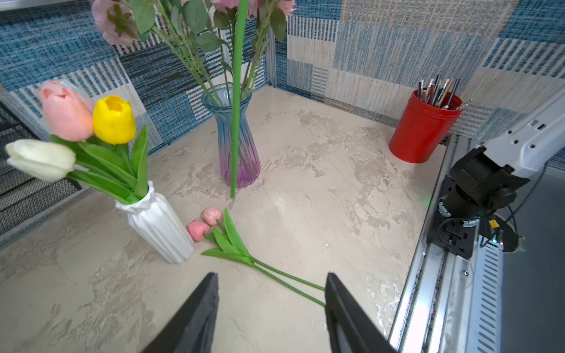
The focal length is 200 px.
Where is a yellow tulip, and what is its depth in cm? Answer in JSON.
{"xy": [114, 119], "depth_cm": 17.9}
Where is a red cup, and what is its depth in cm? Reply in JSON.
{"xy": [426, 121], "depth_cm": 47.6}
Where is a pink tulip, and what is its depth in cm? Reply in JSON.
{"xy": [67, 108], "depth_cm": 17.1}
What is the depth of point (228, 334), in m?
0.320
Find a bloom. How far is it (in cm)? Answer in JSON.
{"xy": [46, 159], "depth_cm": 17.4}
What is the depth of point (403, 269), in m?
0.373
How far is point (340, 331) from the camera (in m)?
0.082
